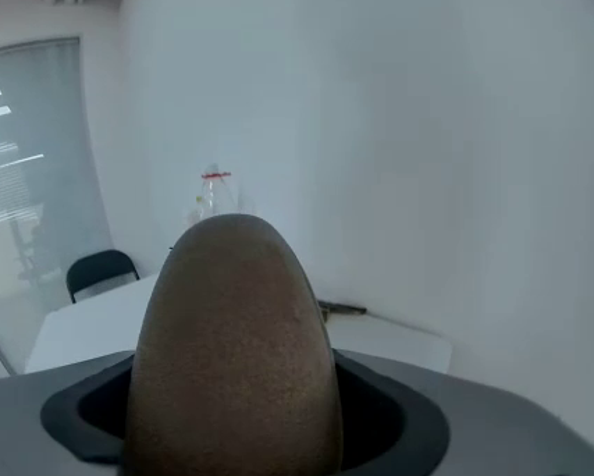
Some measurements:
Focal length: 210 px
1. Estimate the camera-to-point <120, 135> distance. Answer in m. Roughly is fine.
0.81
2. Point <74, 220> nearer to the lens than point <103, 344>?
No.
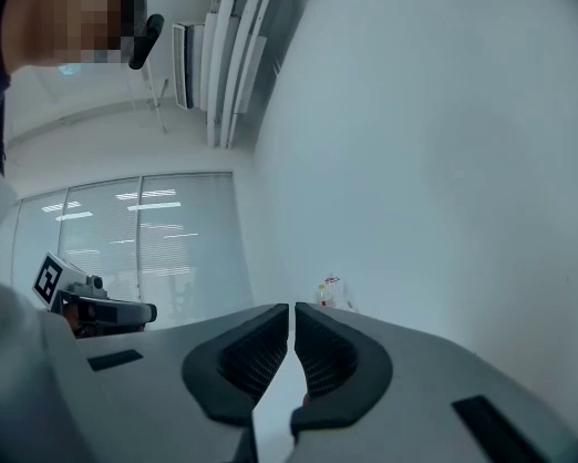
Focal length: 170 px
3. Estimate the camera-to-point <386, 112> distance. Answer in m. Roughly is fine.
0.44
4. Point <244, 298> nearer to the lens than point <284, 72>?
No.
